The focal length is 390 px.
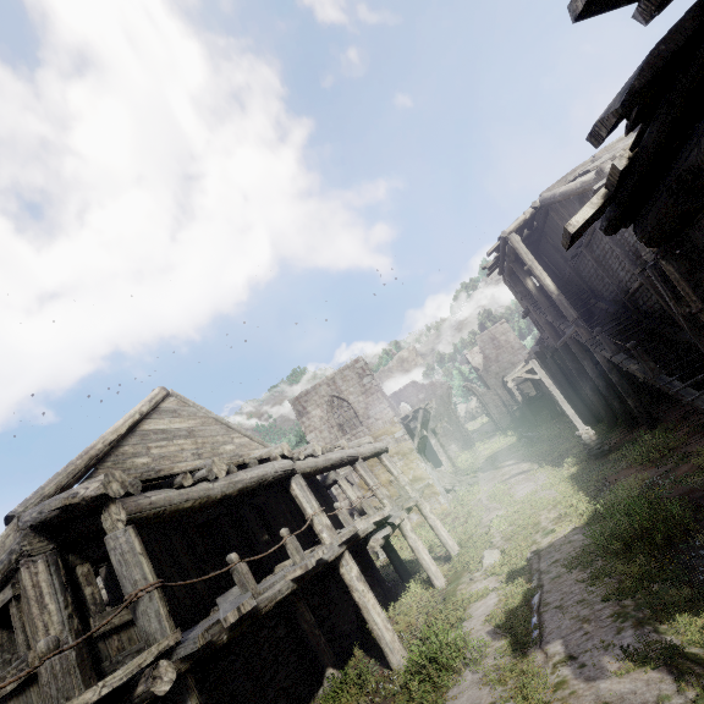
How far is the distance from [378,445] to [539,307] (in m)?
12.5

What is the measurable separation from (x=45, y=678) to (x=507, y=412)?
47309 mm

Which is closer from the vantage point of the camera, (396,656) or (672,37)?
(672,37)

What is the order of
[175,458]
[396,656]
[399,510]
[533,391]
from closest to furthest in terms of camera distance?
[396,656] < [175,458] < [399,510] < [533,391]

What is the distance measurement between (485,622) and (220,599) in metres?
5.09

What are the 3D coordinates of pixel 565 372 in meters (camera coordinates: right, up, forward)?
(13.98, -1.41, 25.75)

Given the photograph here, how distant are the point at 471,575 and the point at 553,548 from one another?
2564mm

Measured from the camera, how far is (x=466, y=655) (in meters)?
6.17

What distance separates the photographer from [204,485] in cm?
733

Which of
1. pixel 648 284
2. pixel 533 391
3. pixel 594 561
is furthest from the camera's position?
pixel 533 391

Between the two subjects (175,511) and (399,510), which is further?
(399,510)

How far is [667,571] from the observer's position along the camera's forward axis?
19.0 feet

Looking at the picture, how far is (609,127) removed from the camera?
308 centimetres

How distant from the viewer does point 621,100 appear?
2.89m

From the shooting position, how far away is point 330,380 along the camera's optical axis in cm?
2725

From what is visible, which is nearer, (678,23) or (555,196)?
(678,23)

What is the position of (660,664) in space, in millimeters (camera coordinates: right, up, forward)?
(3353, -3408, 4143)

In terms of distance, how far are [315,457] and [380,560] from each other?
14121 mm

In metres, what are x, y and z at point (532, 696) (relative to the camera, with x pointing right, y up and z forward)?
(2.18, -4.18, 4.58)

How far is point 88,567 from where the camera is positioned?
6.90 m

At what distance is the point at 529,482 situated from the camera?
1811 centimetres

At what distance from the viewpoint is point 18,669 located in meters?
5.90

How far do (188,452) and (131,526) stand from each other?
5.31m
